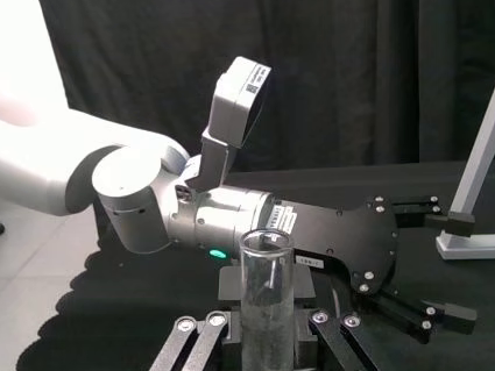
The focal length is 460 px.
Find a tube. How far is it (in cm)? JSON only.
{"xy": [268, 302], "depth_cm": 14.3}
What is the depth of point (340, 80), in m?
1.11
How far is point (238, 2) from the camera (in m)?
1.17
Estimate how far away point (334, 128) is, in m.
1.19
